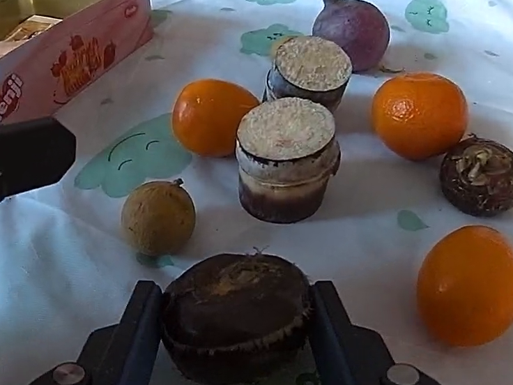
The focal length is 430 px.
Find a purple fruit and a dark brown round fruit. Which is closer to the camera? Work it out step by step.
Purple fruit: pixel (352, 24), depth ≈ 23.8 cm
Dark brown round fruit: pixel (235, 316), depth ≈ 10.0 cm
Depths: 10.0 < 23.8
Closer to the camera: dark brown round fruit
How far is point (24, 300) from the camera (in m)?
0.135
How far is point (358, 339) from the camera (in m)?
0.089
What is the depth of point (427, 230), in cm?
15.8
